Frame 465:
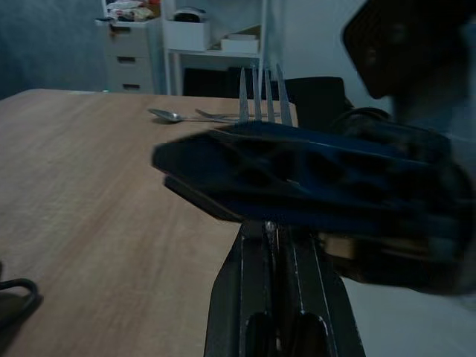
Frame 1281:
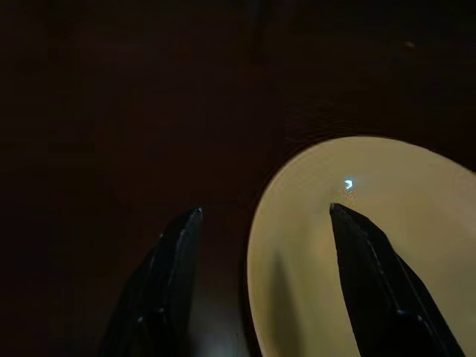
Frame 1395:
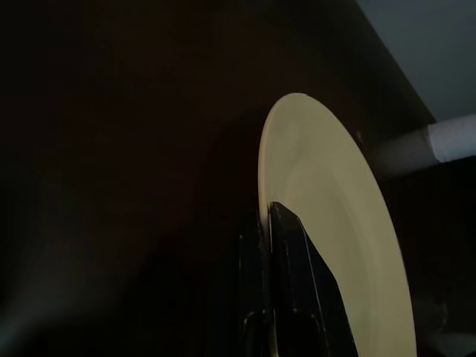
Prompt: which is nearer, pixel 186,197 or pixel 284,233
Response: pixel 284,233

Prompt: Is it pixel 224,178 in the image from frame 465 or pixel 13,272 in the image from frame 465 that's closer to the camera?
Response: pixel 224,178 in the image from frame 465

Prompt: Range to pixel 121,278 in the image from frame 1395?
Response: about 10.0 cm

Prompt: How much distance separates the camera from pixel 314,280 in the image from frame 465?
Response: about 6.8 cm

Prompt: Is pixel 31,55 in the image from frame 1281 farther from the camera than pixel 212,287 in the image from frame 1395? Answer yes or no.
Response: yes

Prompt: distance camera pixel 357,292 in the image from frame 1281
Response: about 8.5 cm

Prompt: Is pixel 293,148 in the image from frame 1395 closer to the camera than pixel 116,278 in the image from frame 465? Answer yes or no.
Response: yes

